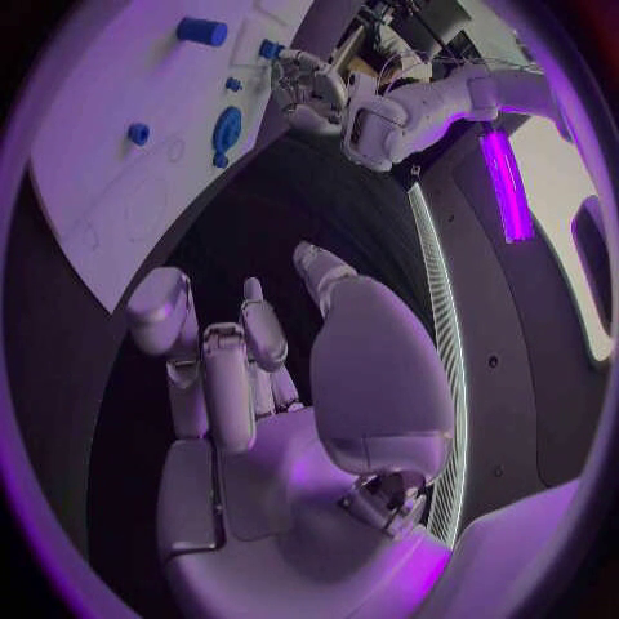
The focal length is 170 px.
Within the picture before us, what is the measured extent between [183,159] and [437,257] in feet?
8.784

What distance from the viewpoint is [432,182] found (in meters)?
2.265

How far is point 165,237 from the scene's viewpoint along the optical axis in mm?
206

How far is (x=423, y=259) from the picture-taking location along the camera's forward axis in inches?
83.62

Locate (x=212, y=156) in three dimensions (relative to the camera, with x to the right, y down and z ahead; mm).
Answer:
(-143, -189, 206)

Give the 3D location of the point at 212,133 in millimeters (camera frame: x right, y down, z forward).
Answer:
(-128, -194, 172)

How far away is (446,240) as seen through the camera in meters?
1.826

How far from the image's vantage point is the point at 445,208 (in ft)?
6.356

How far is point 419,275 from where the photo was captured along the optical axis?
1872mm

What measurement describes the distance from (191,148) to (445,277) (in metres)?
2.485

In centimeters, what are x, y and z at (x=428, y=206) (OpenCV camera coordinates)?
(206.0, -136.1, 225.7)

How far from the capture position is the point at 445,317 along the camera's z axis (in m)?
1.611

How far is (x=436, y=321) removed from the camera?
1.705m

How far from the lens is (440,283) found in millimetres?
1792

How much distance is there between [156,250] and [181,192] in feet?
0.254
